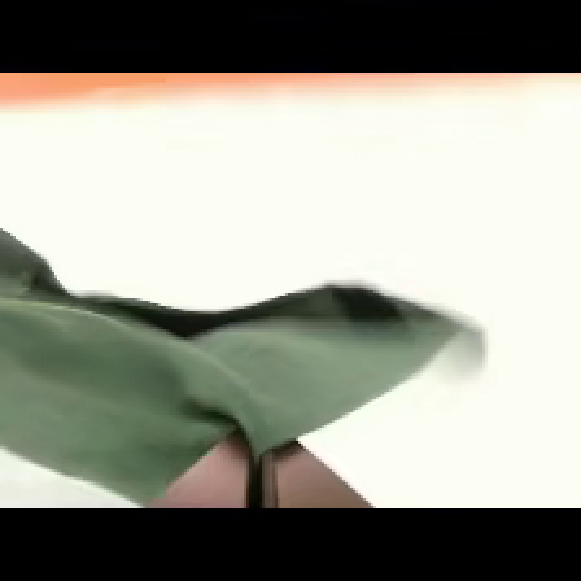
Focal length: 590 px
How much distance separates the camera from pixel (561, 390)? Use m. Just the number.
0.446

In this picture, how far from the camera is pixel (533, 450)? Use m. Just the number.
0.448

Range to pixel (525, 408)? Use m. Just the number.
0.454

